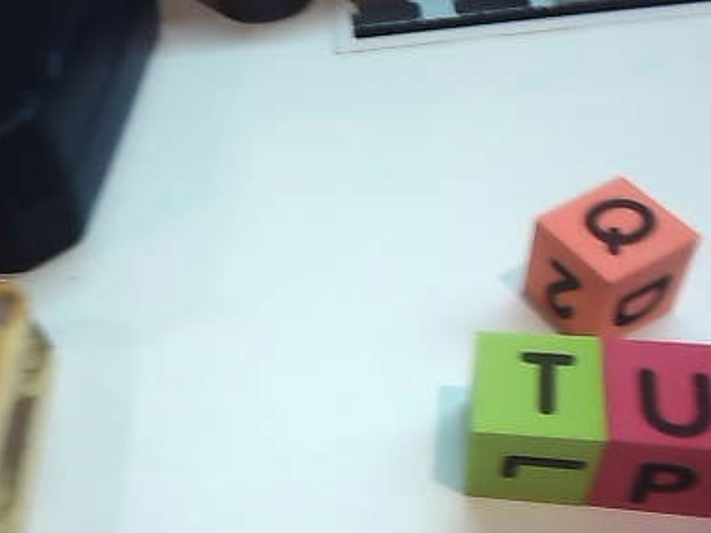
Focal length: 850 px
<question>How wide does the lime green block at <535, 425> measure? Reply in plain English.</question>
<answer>A grasp on the lime green block at <535, 425> requires a jaw opening of about 4.9 cm.</answer>
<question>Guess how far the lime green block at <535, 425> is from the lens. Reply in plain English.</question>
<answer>The camera sees the lime green block at <535, 425> at a depth of 32.3 cm.</answer>
